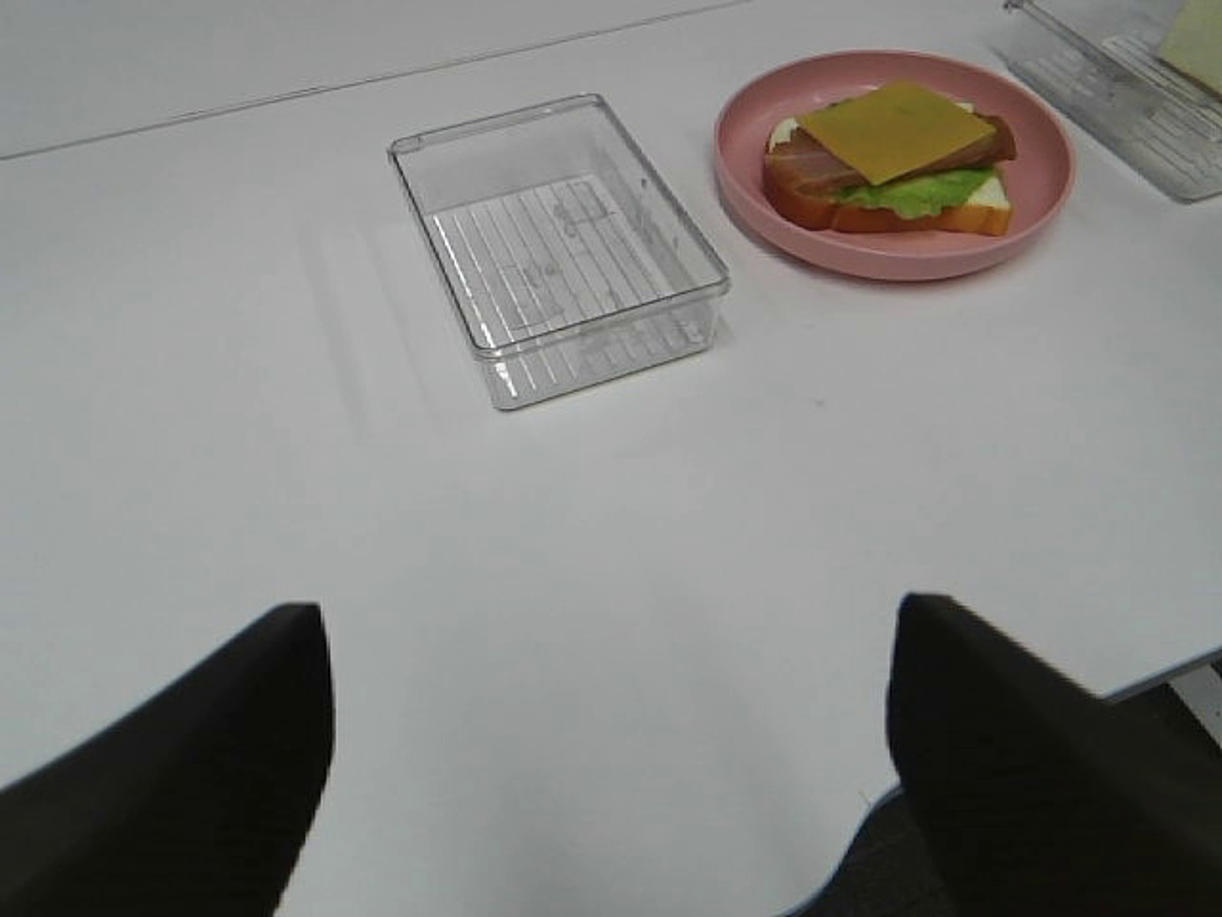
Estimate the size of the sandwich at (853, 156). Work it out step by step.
Actual size ~ 14.2 cm
Endpoints: (764, 155), (1010, 159)
Size in pixels = sqrt((1010 - 764)**2 + (159 - 155)**2) = 246 px
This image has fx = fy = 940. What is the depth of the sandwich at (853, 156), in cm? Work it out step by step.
Distance from the camera = focal length * actual size / size in pixels = 940 * 14.2 / 246 = 54.3 cm
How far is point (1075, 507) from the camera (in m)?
0.429
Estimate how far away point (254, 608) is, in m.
0.406
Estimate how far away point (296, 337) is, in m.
0.514
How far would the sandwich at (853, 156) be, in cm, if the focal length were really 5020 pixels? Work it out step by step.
Distance from the camera = focal length * actual size / size in pixels = 5020 * 14.2 / 246 = 289.8 cm
